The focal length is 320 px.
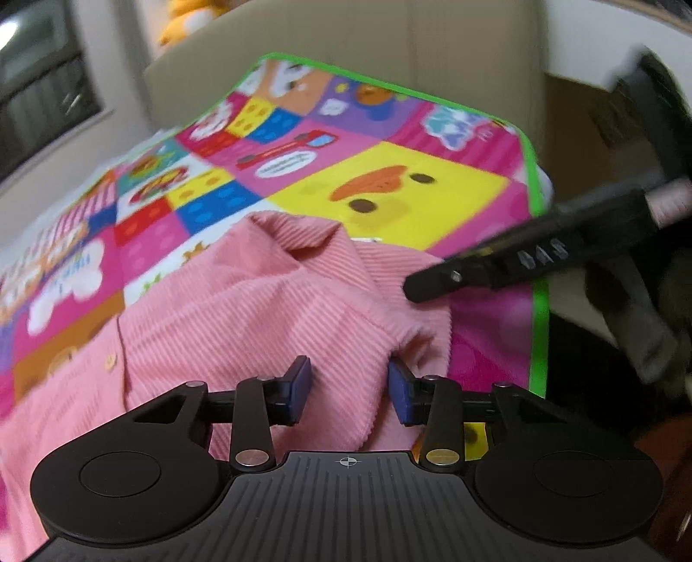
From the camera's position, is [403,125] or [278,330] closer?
[278,330]

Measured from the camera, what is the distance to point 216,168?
466 millimetres

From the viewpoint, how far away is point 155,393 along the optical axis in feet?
0.437

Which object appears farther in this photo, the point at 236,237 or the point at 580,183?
the point at 580,183

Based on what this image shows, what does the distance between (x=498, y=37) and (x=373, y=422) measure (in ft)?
1.596

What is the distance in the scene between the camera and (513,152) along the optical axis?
315mm

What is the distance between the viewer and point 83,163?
1480 mm

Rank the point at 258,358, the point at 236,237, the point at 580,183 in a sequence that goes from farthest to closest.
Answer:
the point at 580,183
the point at 236,237
the point at 258,358

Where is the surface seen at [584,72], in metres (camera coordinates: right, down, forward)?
(0.367, -0.327, 0.310)

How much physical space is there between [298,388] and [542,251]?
4.38 inches

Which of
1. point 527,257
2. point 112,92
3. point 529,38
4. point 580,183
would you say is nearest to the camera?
point 527,257

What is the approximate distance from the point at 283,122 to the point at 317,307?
50.1cm

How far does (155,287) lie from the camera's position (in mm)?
200

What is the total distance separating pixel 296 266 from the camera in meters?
0.224

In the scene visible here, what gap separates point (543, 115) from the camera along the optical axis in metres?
0.374

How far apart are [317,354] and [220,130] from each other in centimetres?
66.3

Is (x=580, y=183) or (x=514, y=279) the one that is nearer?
(x=514, y=279)

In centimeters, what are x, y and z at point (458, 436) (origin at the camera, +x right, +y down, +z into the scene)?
(2.7, 3.6, 6.8)

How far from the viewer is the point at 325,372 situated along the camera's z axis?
15.8 cm

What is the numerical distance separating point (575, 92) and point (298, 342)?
550mm

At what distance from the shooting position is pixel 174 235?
0.338m

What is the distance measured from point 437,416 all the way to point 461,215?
0.240 m

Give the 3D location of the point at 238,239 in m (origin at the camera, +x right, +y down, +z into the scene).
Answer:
(-0.078, -0.032, 0.222)
